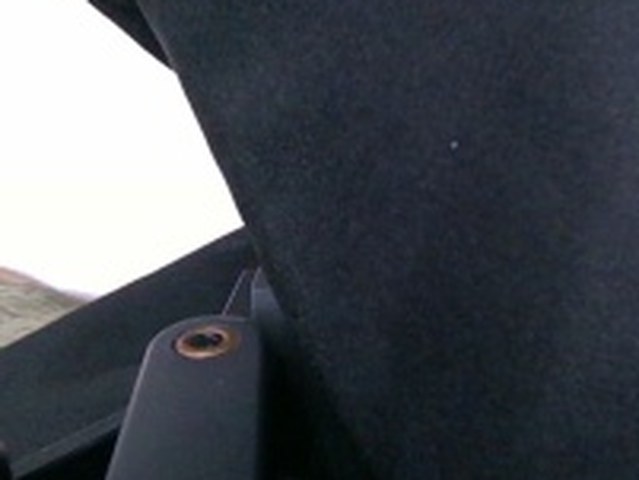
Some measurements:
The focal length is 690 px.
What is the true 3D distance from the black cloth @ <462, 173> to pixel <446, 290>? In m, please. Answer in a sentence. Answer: The distance separating the black cloth @ <462, 173> and pixel <446, 290> is roughly 0.013 metres.
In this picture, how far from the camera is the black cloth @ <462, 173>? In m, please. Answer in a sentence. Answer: The distance between the camera and the black cloth @ <462, 173> comes out to 0.075 metres.
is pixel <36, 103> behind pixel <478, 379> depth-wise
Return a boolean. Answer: true
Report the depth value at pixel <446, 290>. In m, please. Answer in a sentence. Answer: Pixel <446, 290> appears at a camera distance of 0.073 metres.
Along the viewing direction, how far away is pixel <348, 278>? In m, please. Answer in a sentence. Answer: In camera coordinates, pixel <348, 278> has a depth of 0.075 metres.
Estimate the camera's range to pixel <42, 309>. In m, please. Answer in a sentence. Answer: The depth of pixel <42, 309> is 0.261 metres.
